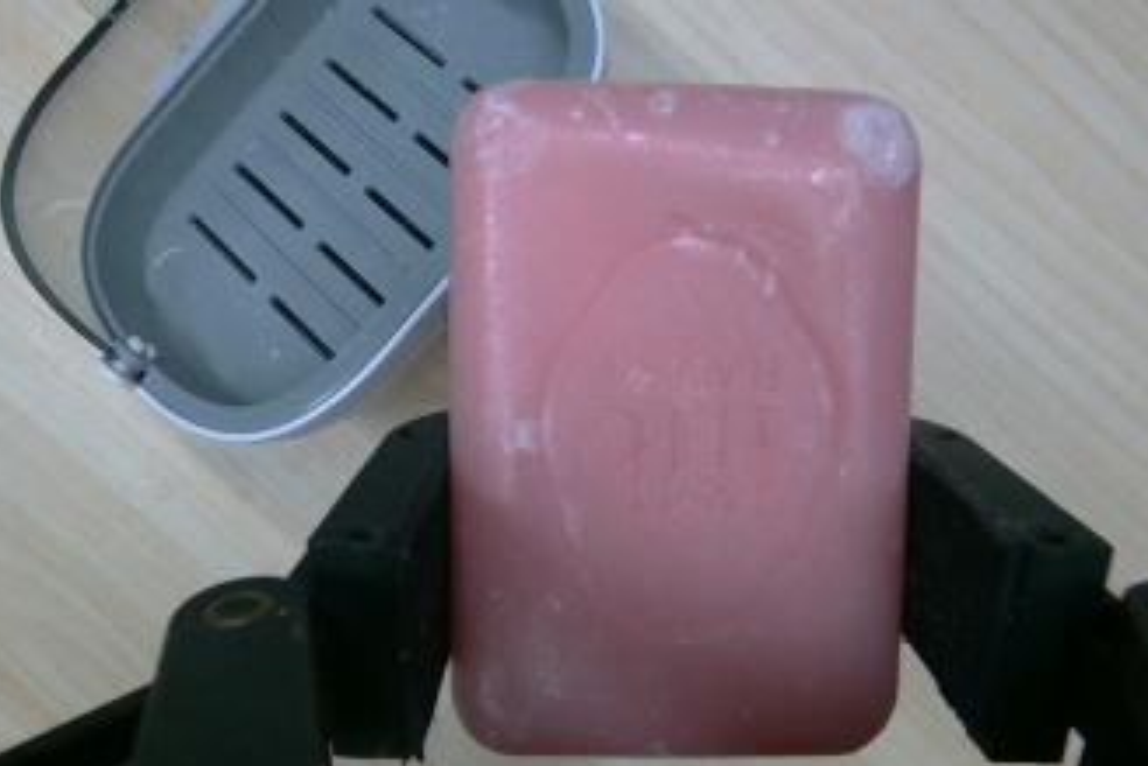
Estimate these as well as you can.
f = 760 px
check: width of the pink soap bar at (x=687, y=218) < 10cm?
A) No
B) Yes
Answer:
B)
